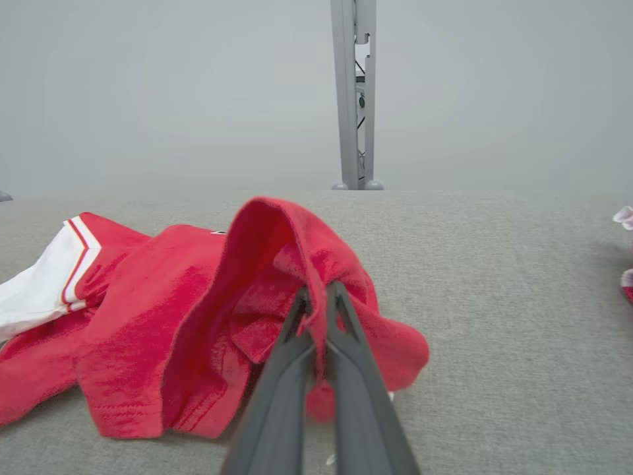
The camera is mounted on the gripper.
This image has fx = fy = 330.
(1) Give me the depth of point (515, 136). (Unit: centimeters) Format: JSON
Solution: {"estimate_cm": 59.6}
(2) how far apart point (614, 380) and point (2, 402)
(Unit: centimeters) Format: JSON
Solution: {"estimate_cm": 35.7}
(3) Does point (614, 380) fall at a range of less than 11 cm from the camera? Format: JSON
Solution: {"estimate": false}
